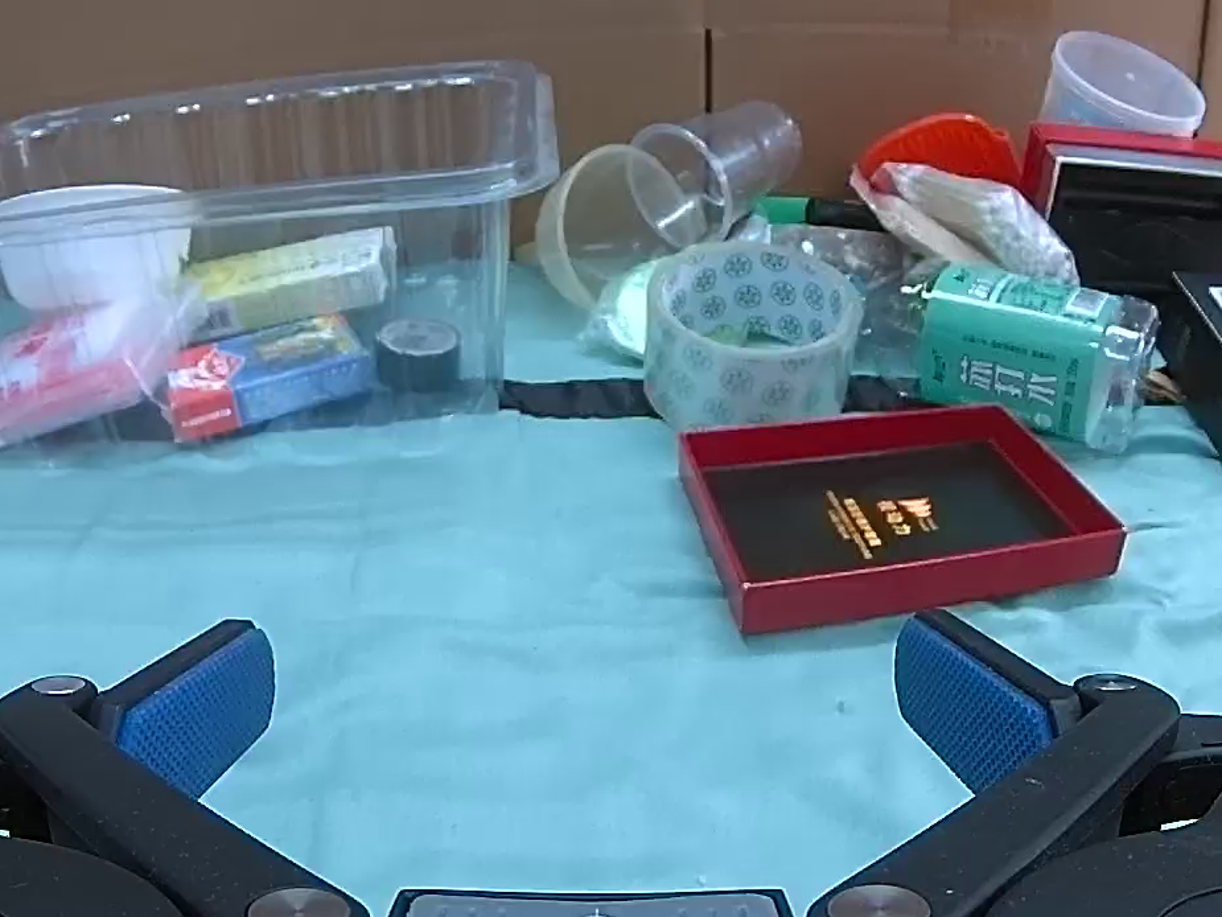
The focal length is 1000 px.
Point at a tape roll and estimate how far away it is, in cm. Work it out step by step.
Position in the image: (780, 299)
Edge pixels: (646, 338), (856, 338)
Size in the image = 856 - 646 = 210 px
Physical size: about 8.5 cm
Depth = focal length * physical size / size in the image = 1000 * 8.5 / 210 = 40.5 cm
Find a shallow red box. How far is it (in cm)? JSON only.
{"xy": [838, 519], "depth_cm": 34.3}
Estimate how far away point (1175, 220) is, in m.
0.444
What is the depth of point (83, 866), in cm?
6.0
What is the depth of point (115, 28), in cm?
47.8
